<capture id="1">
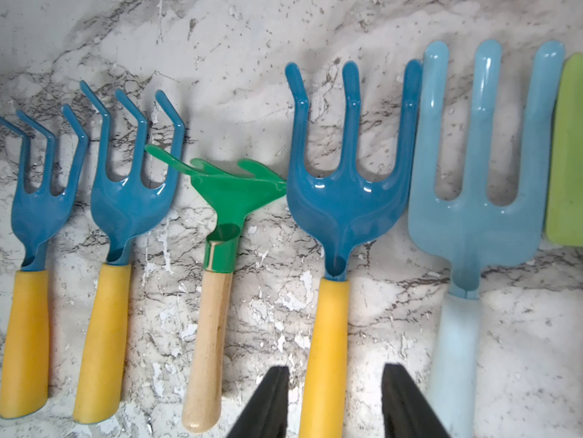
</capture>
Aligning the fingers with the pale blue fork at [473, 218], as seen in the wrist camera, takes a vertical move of 2.6 centimeters up.
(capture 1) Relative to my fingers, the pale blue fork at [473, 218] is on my right.
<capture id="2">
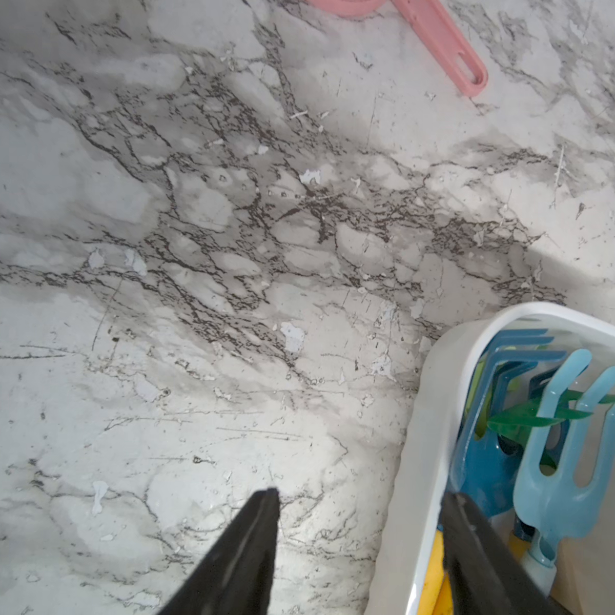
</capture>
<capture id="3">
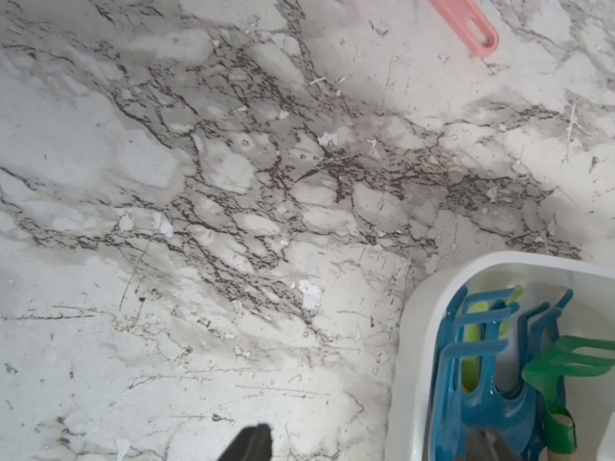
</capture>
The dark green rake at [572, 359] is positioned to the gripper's right.
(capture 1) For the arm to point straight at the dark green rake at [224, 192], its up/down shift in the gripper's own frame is 2.6 centimeters up.
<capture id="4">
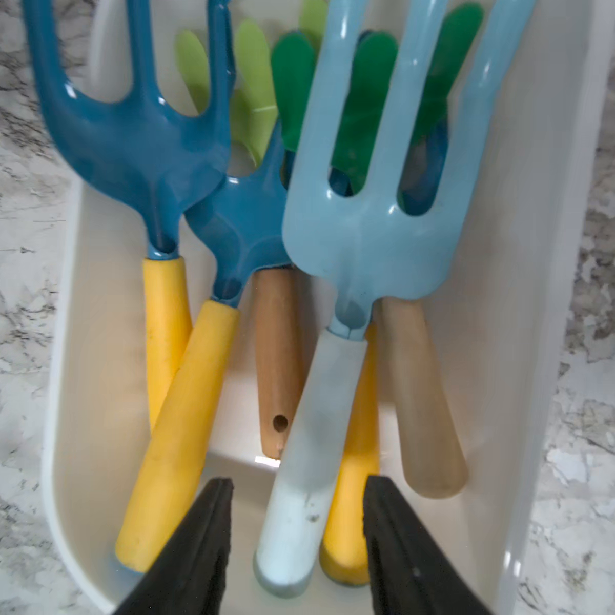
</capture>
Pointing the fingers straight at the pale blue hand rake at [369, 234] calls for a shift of 2.6 centimeters right and 5.7 centimeters up.
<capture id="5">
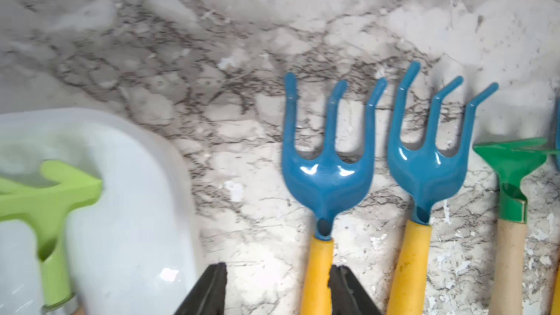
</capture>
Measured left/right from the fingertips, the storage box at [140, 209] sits 9.8 centimeters left.
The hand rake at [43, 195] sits 17.1 centimeters from the gripper's fingertips.
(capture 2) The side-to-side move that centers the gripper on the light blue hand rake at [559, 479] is 10.9 centimeters right.
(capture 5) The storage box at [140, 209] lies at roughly 18.1 centimeters from the camera.
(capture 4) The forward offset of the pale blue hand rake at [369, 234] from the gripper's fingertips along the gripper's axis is 4.9 centimeters.
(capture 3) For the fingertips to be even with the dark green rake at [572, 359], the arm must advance 11.5 centimeters.
